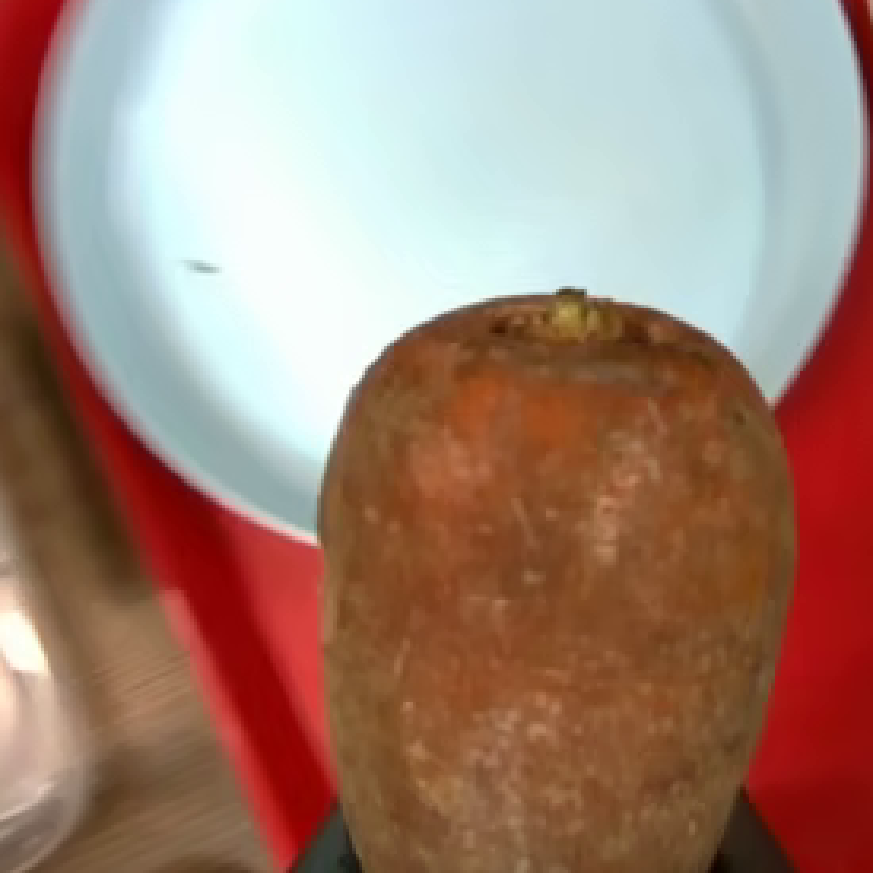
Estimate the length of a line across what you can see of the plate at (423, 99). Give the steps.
Physical size ≈ 18.6 cm
Edge pixels: (39, 212), (858, 212)
Size in pixels = 858 − 39 = 819 px
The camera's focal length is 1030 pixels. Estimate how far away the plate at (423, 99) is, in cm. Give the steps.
Distance = focal length × physical size / size in pixels = 1030 × 18.6 / 819 = 23.4 cm
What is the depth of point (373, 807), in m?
0.073
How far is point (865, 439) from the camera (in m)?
0.240
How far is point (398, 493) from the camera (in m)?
0.066
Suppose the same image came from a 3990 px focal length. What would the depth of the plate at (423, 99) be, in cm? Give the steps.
Distance = focal length × physical size / size in pixels = 3990 × 18.6 / 819 = 90.6 cm
